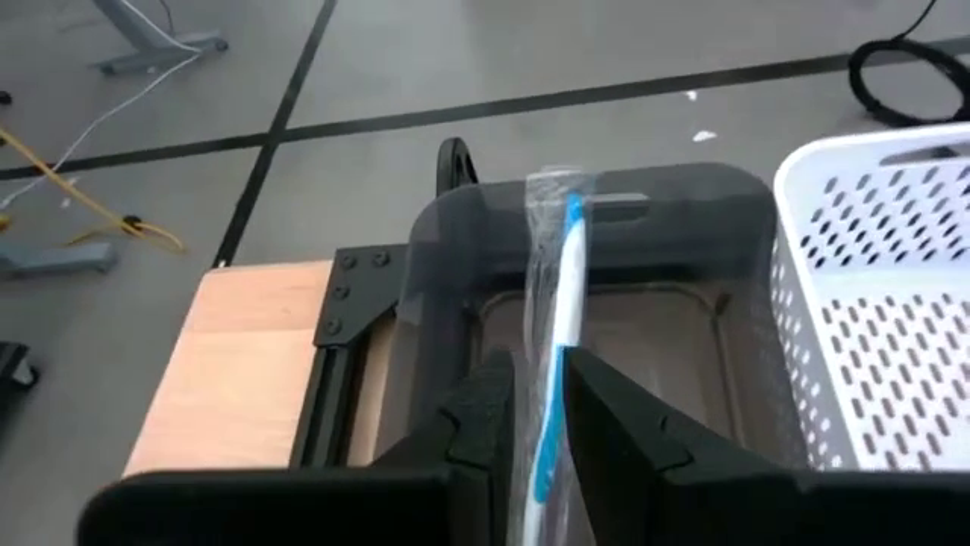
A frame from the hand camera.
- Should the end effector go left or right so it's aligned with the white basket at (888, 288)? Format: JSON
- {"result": "right"}
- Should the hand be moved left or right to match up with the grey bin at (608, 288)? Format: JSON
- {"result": "right"}
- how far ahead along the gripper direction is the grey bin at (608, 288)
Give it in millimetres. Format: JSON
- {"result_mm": 143}
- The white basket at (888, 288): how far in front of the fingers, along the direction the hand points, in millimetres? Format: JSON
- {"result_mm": 112}
